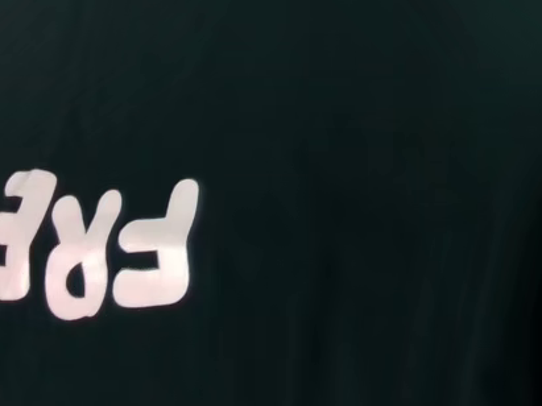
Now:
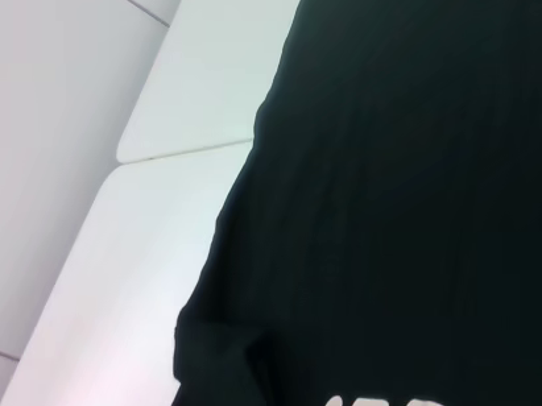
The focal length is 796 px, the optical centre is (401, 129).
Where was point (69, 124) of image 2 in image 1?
out of view
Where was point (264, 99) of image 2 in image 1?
out of view
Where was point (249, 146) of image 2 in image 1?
out of view
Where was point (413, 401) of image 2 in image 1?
[16, 174]
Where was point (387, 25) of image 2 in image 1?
out of view
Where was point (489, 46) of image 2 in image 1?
out of view
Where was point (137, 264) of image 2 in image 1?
out of view
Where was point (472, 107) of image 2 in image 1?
out of view
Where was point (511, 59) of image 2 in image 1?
out of view
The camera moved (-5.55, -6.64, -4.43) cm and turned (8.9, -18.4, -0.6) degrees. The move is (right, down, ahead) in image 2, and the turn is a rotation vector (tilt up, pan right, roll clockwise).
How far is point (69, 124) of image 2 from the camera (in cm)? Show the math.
In image 1: out of view, so can't triangulate
Depth by eye ≈ 85.0 cm
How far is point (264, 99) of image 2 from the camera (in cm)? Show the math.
In image 1: out of view, so can't triangulate
Depth by eye ≈ 68.2 cm
